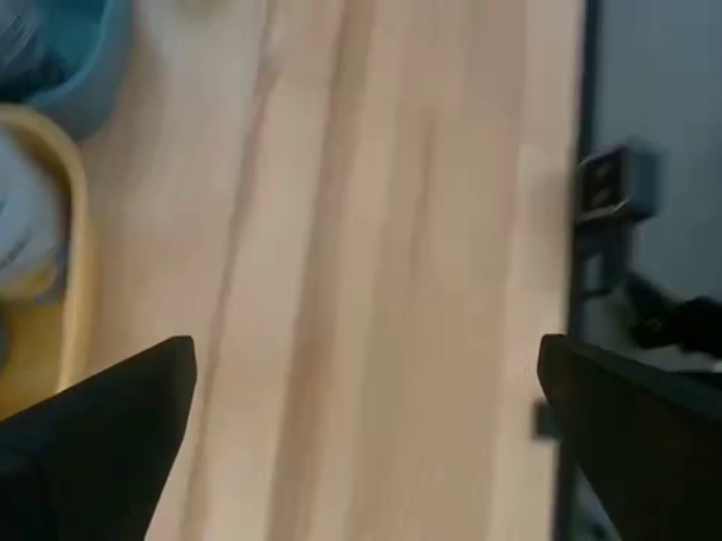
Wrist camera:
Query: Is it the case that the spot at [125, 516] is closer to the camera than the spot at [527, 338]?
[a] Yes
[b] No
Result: a
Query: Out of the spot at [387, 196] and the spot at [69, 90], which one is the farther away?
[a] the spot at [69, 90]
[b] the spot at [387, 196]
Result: b
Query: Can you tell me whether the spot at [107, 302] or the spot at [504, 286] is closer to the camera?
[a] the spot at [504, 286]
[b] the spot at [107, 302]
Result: b
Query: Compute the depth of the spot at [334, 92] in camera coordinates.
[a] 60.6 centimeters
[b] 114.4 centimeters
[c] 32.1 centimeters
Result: c
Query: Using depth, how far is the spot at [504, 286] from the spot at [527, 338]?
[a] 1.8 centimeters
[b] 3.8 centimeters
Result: b
